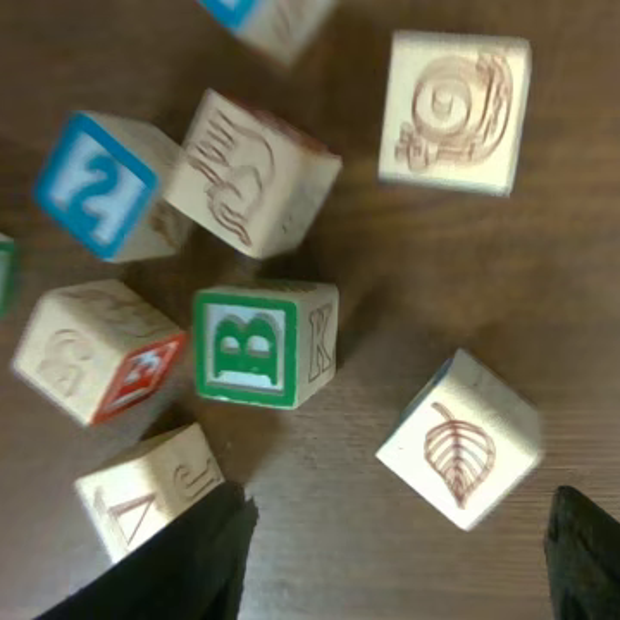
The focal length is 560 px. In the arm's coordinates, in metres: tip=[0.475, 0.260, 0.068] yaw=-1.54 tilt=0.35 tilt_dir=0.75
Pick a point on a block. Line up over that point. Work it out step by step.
Block: pixel (462, 450)
Going straight down, the gripper lands at: (437, 421)
Error right in the image: about 0.007 m
Error up in the image: about -0.007 m
Image right, in the arm's axes = (cos(yaw), sin(yaw)) = (cos(-1.54), sin(-1.54)) = (0.031, -1.000)
Image up, in the arm's axes = (-sin(yaw), cos(yaw)) = (1.000, 0.031)
Move = error right * image right + error up * image up = 0.007 * (0.031, -1.000) + (-0.007) * (1.000, 0.031) = (-0.007, -0.007) m
New position = tip + move = (0.475, 0.260) + (-0.007, -0.007) = (0.468, 0.253) m
Distance to move = sqrt((-0.007)^2 + (-0.007)^2) = 0.010 m
Lined up before the move (within 0.02 m)? 0.010 < 0.02, so yes
